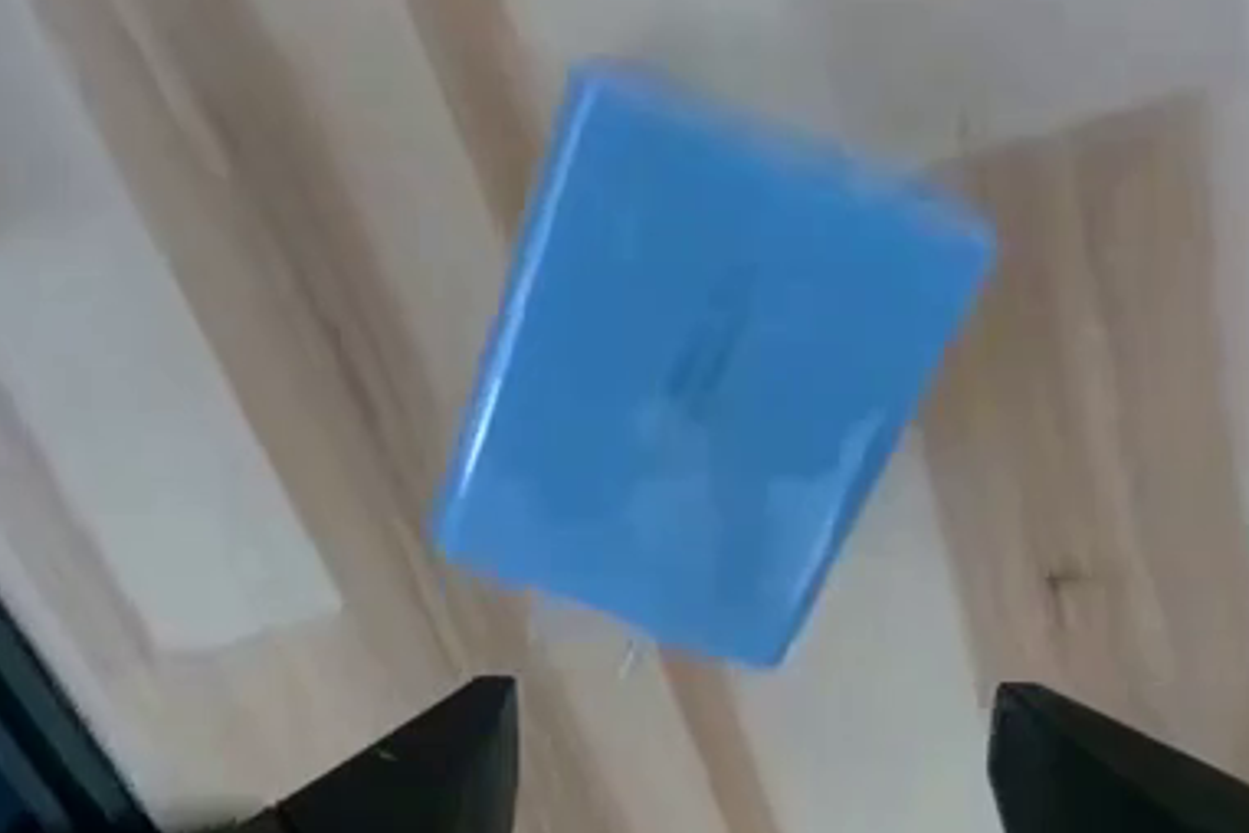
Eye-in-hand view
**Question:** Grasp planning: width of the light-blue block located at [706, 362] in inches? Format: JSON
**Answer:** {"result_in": 1.6}

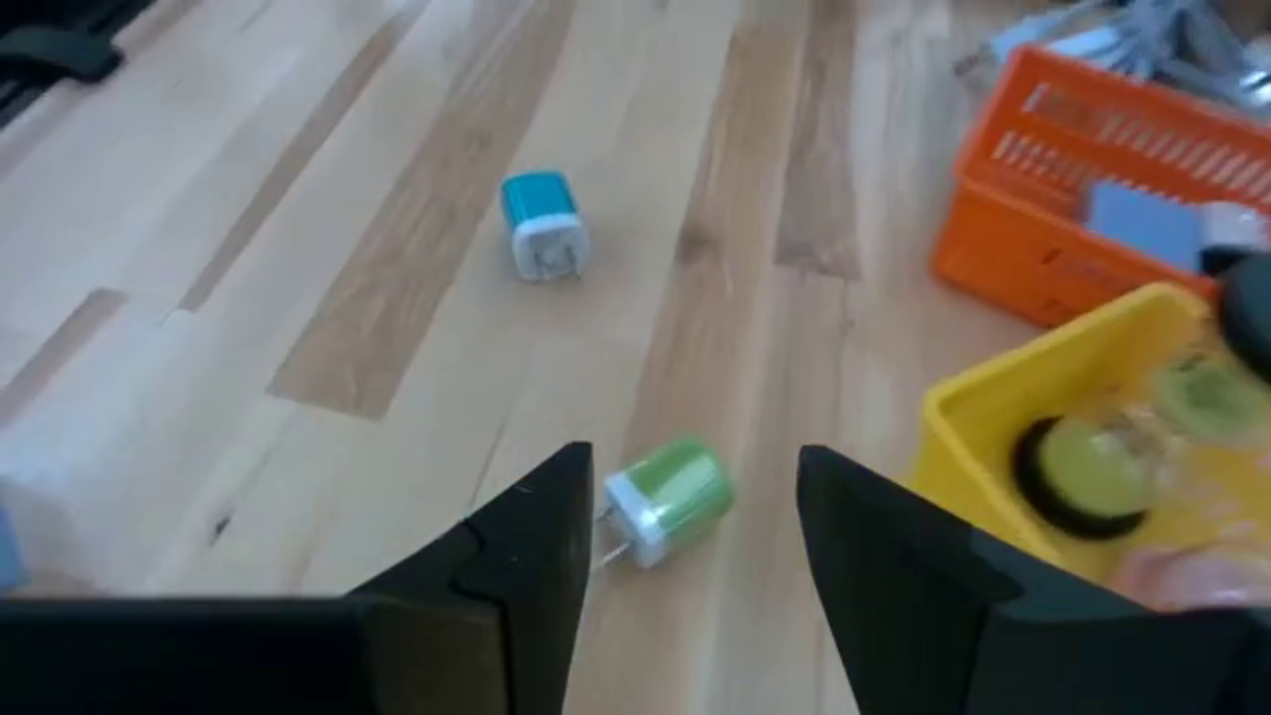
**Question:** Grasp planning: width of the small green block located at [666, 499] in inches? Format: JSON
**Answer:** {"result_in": 1.5}

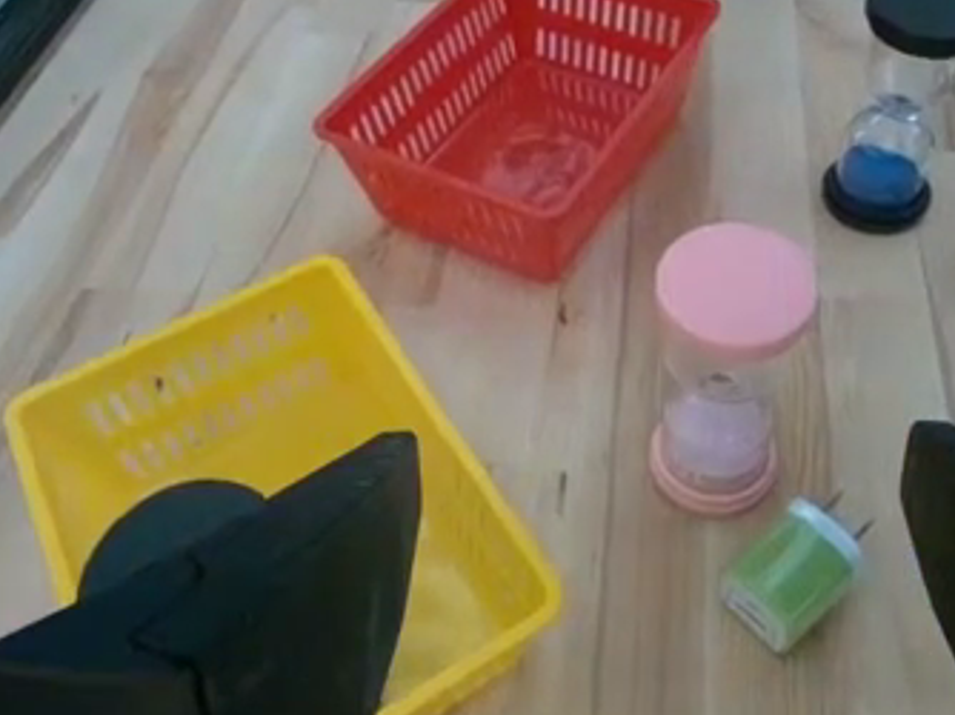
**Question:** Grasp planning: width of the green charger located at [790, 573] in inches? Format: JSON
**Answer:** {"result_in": 1.1}

